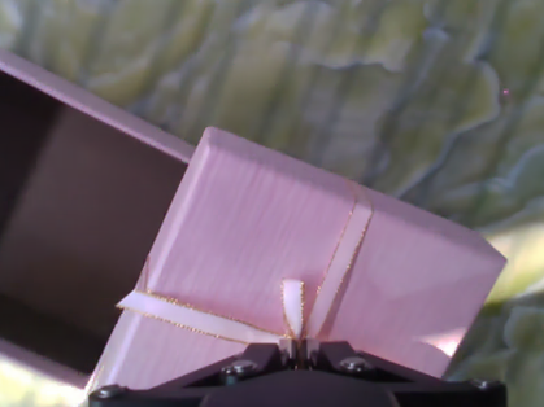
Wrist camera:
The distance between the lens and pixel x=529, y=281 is 42.0 cm.
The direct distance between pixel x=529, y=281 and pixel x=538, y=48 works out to 16.6 cm.
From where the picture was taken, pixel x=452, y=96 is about 39.4 cm away.
